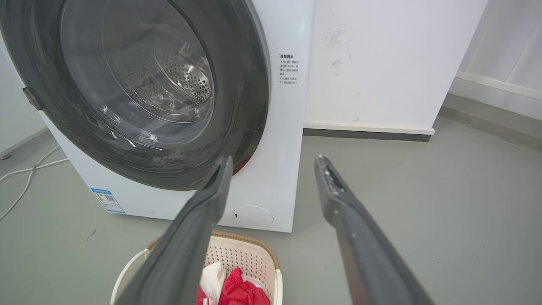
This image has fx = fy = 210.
The Euclidean distance from the surface at [492, 288] to the surface at [246, 166] measures 0.737 m.
The Euclidean distance from the surface at [382, 200] to the surface at [437, 228] measures 0.185 m.
The Euclidean distance from the surface at [244, 114] to the surface at [401, 137] measures 0.990 m.
As far as I can tell, the surface at [246, 166] is 0.489 m from the camera.
Comparing the surface at [190, 148] with the surface at [244, 114], the object at greater depth is the surface at [190, 148].
